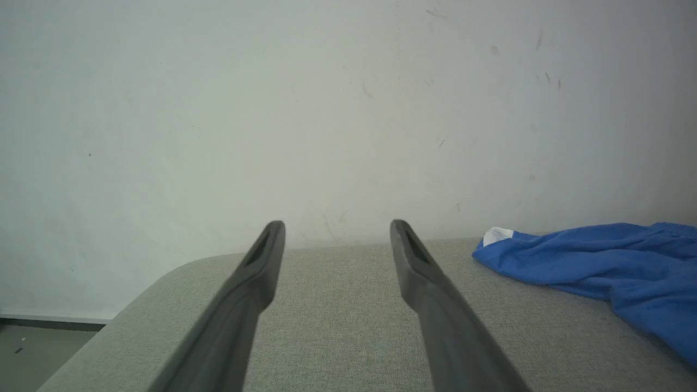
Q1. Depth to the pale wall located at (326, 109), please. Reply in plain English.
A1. The pale wall located at (326, 109) lies at roughly 43.5 cm from the camera.

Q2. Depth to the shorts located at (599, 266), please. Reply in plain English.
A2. The shorts located at (599, 266) lies at roughly 25.8 cm from the camera.

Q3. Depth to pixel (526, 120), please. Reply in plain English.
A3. Pixel (526, 120) lies at roughly 41.3 cm from the camera.

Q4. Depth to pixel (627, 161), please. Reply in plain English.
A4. Pixel (627, 161) lies at roughly 41.9 cm from the camera.

